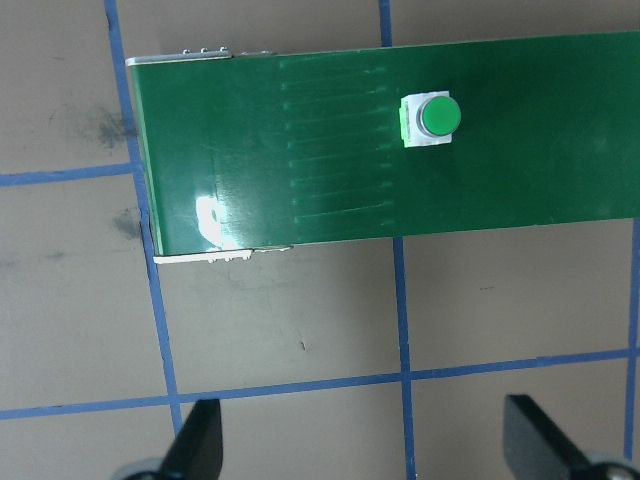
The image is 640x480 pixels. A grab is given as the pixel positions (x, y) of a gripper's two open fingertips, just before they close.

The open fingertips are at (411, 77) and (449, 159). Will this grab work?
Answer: Yes

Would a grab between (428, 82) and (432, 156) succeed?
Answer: Yes

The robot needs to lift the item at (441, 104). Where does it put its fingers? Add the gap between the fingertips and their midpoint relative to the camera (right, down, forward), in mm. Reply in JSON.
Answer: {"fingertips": [[390, 124], [465, 116]], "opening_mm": 61, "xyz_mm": [82, -94, 370]}

